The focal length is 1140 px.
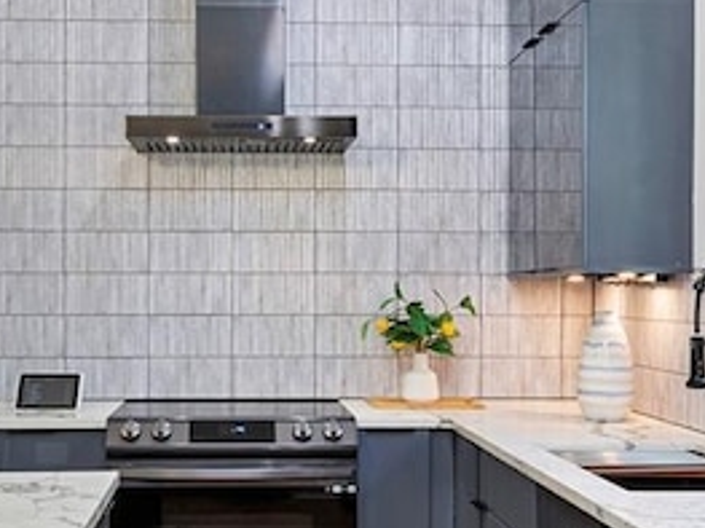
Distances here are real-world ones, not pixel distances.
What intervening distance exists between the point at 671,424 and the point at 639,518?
156 cm

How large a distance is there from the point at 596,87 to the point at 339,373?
1430 millimetres

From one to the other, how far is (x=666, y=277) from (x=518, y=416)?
62 centimetres

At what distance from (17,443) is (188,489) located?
545 mm

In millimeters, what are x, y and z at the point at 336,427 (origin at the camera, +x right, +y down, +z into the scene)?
(-52, 506, 3518)

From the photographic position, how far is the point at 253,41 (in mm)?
3819

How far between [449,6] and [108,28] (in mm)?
1222

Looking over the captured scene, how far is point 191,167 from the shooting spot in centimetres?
408

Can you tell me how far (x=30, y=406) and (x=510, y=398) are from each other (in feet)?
5.57

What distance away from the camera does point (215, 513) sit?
340 cm

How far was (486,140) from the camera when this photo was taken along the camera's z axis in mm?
4189

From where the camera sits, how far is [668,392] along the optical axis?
346 cm

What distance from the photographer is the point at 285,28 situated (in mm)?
3959

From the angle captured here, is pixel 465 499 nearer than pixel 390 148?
Yes

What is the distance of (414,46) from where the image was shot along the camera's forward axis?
13.7 ft

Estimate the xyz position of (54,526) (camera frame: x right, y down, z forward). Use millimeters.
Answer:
(-470, 415, 1765)

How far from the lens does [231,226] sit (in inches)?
161

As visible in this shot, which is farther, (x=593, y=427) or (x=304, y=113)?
(x=304, y=113)

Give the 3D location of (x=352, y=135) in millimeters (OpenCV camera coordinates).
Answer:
(-3, -413, 3699)

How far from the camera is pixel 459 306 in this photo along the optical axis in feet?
13.6
